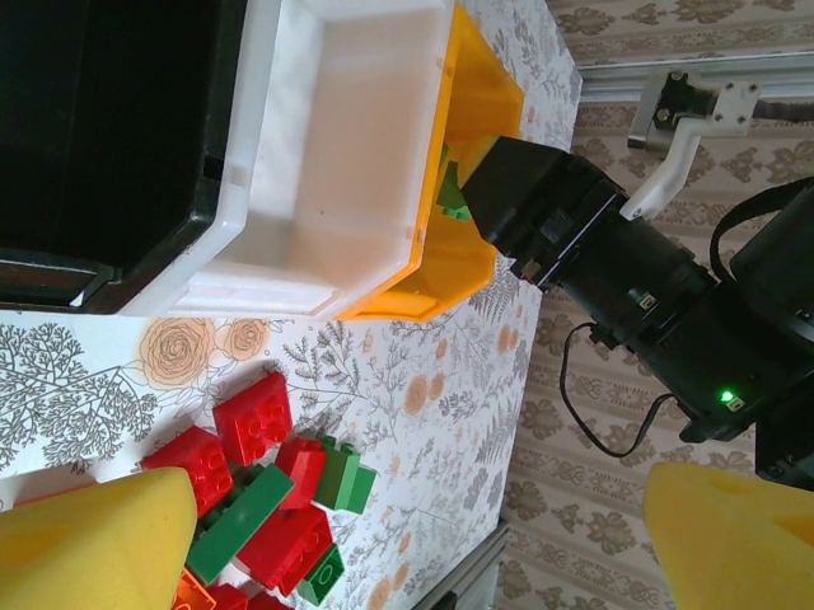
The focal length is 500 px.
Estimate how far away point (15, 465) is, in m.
0.191
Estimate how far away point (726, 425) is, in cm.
22.9
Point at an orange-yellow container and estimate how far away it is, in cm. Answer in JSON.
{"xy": [478, 108], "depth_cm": 35.0}
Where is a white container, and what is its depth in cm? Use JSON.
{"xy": [312, 228], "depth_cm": 28.4}
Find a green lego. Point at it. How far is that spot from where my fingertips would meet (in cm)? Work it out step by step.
Where the fingertips would meet: at (420, 487), depth ≈ 9.4 cm
Green lego: at (227, 528), depth ≈ 25.4 cm
Ahead = object depth - fingertip depth = 25.4 - 9.4 = 16.0 cm
Right of the fingertips ≈ -9.7 cm
Down from the fingertips ≈ 8.1 cm
Total distance = √(ahead² + right² + down²) = √(16.0² + (-9.7)² + 8.1²) = 20.4 cm
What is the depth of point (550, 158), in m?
0.249
